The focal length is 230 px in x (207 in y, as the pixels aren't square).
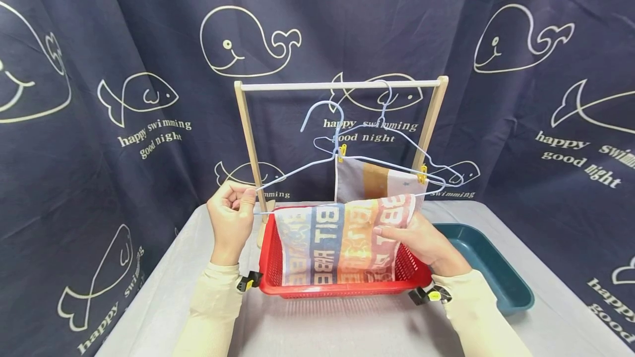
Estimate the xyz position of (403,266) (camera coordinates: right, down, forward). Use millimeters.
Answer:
(212, 228, 541)

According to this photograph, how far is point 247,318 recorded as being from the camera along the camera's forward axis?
0.495 m

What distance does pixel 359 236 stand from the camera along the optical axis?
1.481 feet

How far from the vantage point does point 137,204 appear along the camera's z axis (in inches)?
23.65

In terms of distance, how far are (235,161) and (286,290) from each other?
0.457 m

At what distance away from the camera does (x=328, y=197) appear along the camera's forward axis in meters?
0.834

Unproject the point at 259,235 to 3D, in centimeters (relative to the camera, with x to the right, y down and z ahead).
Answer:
(-15.7, 18.8, 69.0)

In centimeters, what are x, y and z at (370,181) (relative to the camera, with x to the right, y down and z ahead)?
(15.9, 1.1, 63.3)

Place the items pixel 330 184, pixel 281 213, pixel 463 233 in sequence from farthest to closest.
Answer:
pixel 330 184, pixel 463 233, pixel 281 213

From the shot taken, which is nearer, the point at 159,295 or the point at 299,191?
the point at 159,295

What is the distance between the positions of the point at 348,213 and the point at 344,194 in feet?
0.954

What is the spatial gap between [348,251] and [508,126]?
60.0cm

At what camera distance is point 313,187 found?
795mm

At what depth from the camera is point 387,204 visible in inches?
16.54

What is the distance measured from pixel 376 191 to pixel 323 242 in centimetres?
26.1

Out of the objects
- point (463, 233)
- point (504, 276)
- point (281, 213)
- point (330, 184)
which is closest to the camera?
point (281, 213)

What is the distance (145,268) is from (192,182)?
12.19 inches

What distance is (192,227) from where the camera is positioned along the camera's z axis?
2.387ft

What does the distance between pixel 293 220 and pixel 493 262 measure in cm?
50.8

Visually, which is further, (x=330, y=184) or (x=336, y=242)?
(x=330, y=184)

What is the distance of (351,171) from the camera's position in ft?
2.196

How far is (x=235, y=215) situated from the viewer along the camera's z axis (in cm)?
35.9
